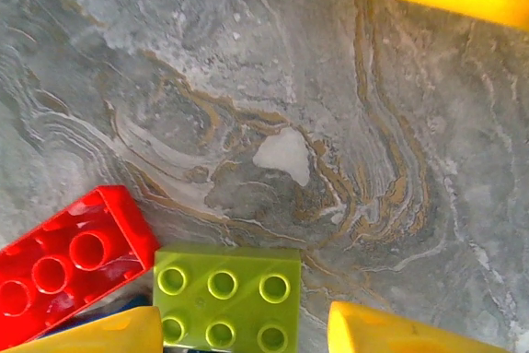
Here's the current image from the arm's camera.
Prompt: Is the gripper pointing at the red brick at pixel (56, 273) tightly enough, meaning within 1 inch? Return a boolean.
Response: false

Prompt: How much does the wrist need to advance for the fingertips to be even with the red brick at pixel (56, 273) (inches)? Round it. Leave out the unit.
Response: 1

